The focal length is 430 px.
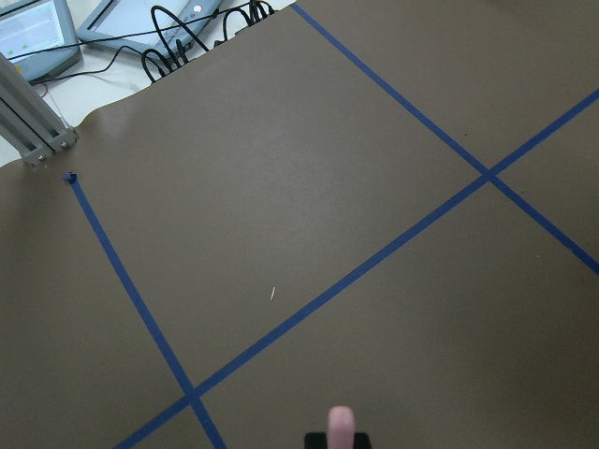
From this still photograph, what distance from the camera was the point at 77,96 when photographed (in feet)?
2.535

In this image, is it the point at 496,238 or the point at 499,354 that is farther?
the point at 496,238

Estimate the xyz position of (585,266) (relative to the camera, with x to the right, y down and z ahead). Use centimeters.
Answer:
(28.1, 4.3, 42.6)

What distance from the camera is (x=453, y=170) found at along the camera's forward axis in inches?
19.42

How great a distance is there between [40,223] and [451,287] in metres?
0.483

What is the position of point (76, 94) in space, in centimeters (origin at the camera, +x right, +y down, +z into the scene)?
(-40.3, -23.0, 77.5)

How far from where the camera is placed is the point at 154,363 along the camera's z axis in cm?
43.5

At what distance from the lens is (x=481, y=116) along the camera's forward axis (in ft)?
1.711

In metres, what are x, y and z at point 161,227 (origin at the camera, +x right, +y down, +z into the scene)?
(-0.163, 0.005, 0.506)

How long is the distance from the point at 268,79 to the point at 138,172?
0.701 ft

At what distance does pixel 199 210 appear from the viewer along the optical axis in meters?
0.510

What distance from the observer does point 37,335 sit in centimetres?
46.3

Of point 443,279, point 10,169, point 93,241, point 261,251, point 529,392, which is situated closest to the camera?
point 529,392

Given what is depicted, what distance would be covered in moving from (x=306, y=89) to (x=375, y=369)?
1.197 ft

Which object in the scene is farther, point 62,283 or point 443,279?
point 62,283

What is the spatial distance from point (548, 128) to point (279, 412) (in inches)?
17.04

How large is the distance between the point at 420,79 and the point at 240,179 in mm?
266

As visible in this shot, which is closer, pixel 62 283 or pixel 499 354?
pixel 499 354

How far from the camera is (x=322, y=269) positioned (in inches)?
18.06

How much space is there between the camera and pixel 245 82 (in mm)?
596

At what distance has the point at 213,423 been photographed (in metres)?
0.403

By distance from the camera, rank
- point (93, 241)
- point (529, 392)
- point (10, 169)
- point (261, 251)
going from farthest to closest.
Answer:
point (10, 169), point (93, 241), point (261, 251), point (529, 392)

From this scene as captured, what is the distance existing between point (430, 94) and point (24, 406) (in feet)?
1.879
